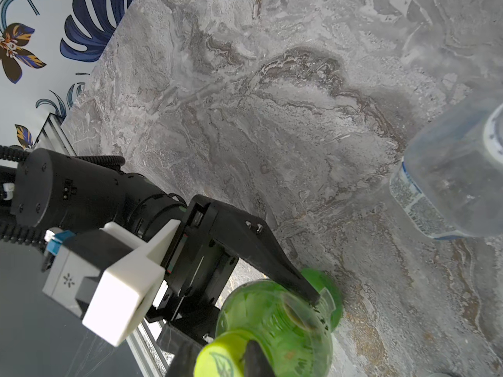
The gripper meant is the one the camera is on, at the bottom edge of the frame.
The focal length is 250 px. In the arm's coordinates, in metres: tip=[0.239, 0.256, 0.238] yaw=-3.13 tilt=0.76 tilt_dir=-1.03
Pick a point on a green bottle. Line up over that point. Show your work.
Green bottle: pixel (265, 314)
Going straight down, the gripper lands at: (229, 350)
Error right in the image ≈ 0.005 m
Error up in the image ≈ 0.008 m
Image right, in the arm's axes = (cos(yaw), sin(yaw)) = (cos(-3.13), sin(-3.13)) = (-1.000, -0.012)
Image up, in the arm's axes = (-sin(yaw), cos(yaw)) = (0.012, -1.000)
Move = error right × image right + error up × image up = 0.005 × (-1.000, -0.012) + 0.008 × (0.012, -1.000) = (-0.005, -0.008) m
Target = tip + move = (0.239, 0.256) + (-0.005, -0.008) = (0.234, 0.248) m
Length of the move = √((-0.005)² + (-0.008)²) = 0.009 m
Lined up before the move (within 0.02 m)? 0.009 < 0.02, so yes
